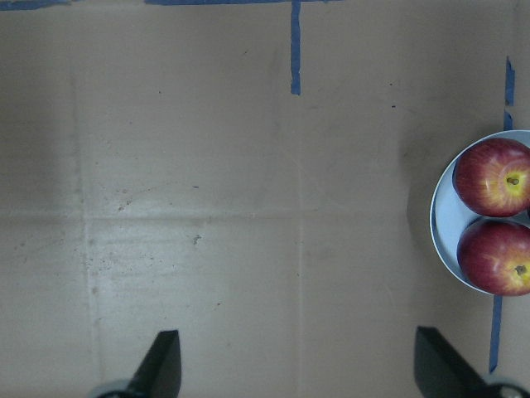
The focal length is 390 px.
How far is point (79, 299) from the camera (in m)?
0.460
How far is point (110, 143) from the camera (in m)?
0.438
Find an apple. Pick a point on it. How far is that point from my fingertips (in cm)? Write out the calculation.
Where the fingertips would meet: pixel (295, 337), depth ≈ 16.0 cm
Apple: pixel (492, 169), depth ≈ 36.3 cm
Forward = object depth − fingertip depth = 36.3 − 16.0 = 20.3 cm
Right of the fingertips ≈ 20.1 cm
Down from the fingertips ≈ -8.5 cm
Total distance = √(forward² + right² + down²) = √(20.3² + 20.1² + (-8.5)²) = 29.8 cm
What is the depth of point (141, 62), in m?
0.428
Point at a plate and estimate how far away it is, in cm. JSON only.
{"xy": [451, 215], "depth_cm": 42.9}
